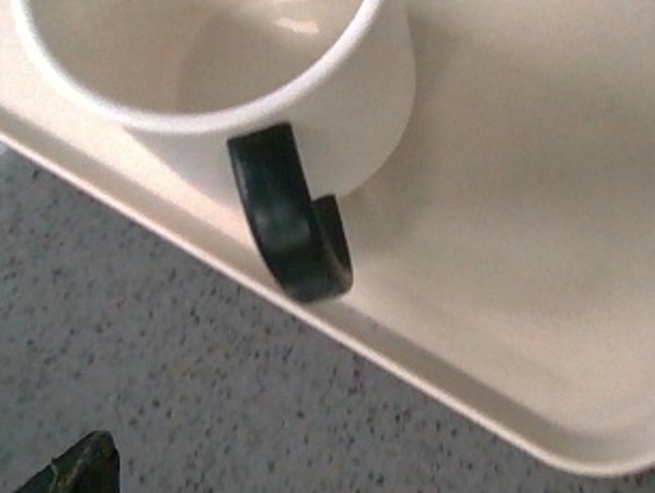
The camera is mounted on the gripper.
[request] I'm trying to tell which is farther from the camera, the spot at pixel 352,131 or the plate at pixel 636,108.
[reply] The plate at pixel 636,108.
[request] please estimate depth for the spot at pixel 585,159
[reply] About 0.262 m.
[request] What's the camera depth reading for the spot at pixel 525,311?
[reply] About 0.252 m.
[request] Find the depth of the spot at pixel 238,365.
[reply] About 0.265 m.
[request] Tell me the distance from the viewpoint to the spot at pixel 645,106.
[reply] About 0.264 m.
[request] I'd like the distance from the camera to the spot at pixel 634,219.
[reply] About 0.254 m.
